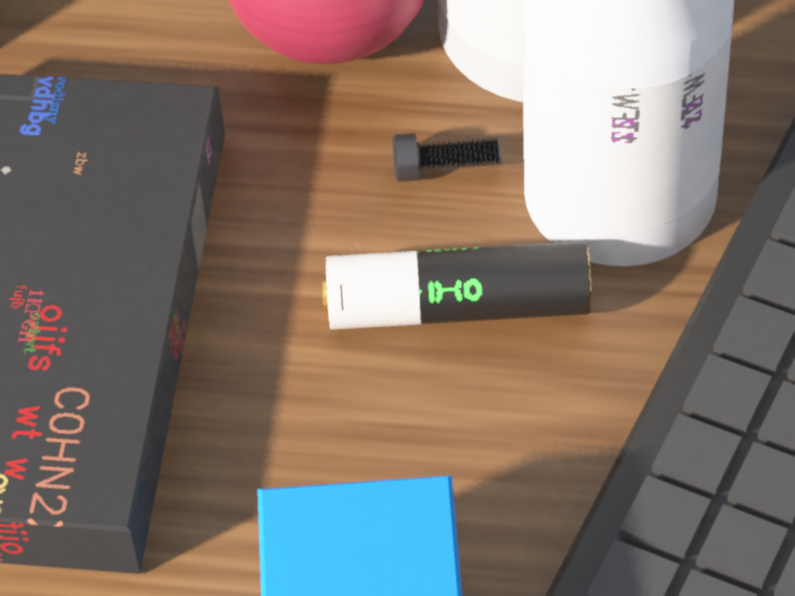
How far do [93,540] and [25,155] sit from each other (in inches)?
4.49

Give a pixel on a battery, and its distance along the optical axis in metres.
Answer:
(457, 285), 0.668 metres

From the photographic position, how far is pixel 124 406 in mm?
646

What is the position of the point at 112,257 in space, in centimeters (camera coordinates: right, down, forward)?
(-7.0, -1.0, 67.2)

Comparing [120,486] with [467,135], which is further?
[467,135]

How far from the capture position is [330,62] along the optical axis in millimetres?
716

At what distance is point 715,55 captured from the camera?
639 mm

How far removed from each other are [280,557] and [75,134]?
15.4 centimetres

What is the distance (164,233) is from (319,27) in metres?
0.070

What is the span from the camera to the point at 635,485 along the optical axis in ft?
2.083

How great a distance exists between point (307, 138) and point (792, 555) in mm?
182

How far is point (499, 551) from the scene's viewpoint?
2.106ft

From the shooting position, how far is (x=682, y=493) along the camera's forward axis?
62.9 centimetres

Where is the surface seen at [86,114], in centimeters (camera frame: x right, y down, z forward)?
(-8.0, -4.7, 70.0)

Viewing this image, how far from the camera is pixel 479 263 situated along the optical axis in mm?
669

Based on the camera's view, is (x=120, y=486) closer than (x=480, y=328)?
Yes

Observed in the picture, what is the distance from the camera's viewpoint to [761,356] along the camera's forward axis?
2.137ft
